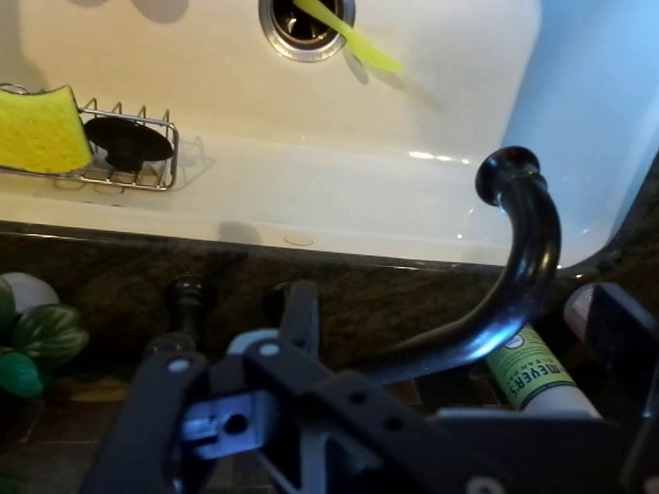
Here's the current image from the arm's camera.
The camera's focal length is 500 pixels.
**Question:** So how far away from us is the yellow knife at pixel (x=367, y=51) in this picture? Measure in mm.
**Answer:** 606 millimetres

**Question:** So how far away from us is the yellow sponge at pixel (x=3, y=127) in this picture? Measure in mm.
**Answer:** 450 millimetres

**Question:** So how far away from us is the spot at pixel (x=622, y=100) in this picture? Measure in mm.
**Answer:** 544 millimetres

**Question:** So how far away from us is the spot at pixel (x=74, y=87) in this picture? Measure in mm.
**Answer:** 590 millimetres

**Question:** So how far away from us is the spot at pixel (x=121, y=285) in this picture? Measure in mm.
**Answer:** 484 millimetres

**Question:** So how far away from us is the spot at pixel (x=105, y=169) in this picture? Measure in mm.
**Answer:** 524 millimetres

